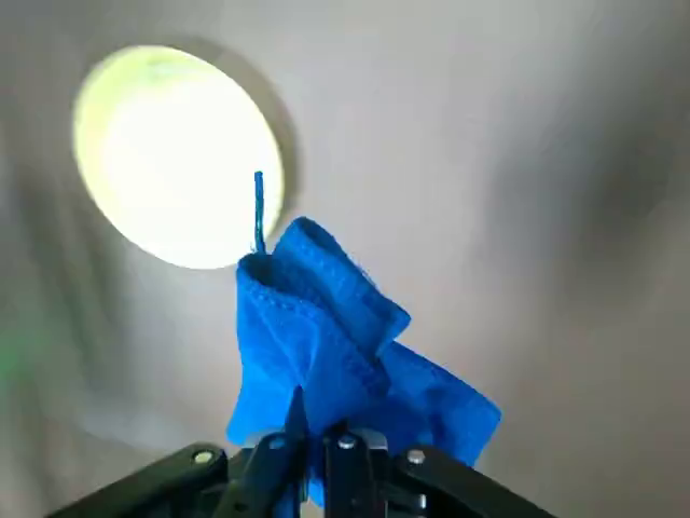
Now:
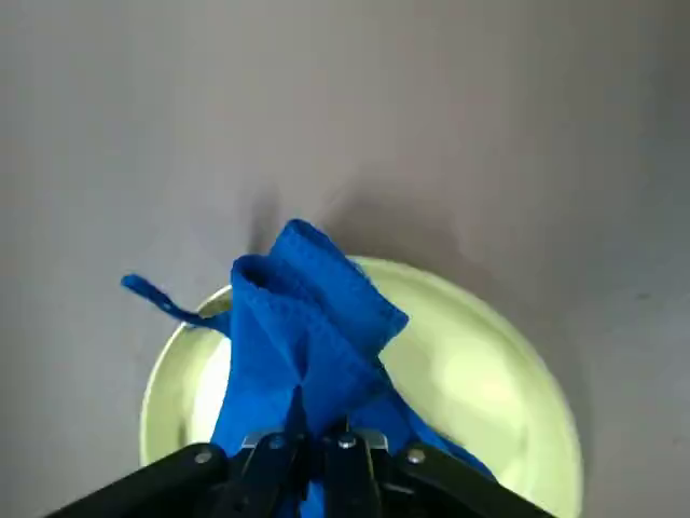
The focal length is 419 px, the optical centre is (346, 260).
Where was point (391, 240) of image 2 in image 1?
[215, 49]
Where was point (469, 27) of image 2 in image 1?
out of view
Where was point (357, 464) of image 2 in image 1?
on the gripper
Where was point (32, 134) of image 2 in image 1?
out of view
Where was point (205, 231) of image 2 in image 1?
[117, 35]
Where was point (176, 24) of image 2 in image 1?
out of view
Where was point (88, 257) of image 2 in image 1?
[51, 46]
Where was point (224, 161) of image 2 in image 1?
out of view
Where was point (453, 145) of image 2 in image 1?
out of view
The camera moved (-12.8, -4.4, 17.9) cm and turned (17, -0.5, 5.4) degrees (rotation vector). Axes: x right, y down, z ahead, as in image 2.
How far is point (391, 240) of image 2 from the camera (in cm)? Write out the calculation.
Match in image 1: (215, 49)
Lens distortion: small
Corrected for the turn = (215, 49) rotated by (-17, 0.5, -5.4) degrees = (219, 200)
Shift in x = 219 - 391 = -172 px
Pixels from centre = 219 - 346 = -127 px
Depth = (focal length * move right - pixels from centre * move ahead) / shift = (419 * (-12.8) - (-127) * 17.9) / (-172) = (-5363.2 - (-2273.3)) / (-172) = -3089.9 / (-172) = 18.0 cm
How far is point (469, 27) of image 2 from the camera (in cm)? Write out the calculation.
Match in image 1: out of view, so can't triangulate
Estimated depth ~ 15.8 cm
